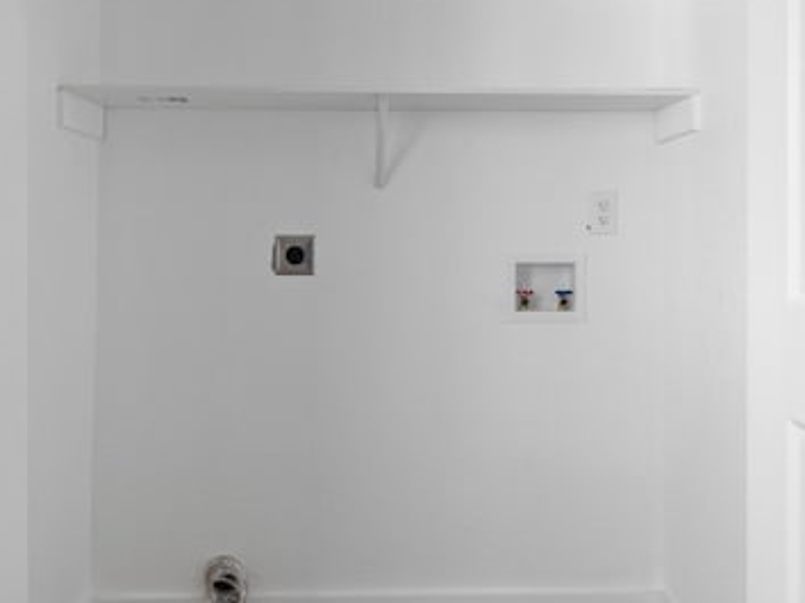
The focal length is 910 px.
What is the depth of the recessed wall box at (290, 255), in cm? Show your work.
Endpoints: (271, 255), (314, 255)
Real size ≈ 11.8 cm
Size in the image = 314 - 271 = 43 px
Depth = focal length × real size / size in the image = 910 × 11.8 / 43 = 249.7 cm
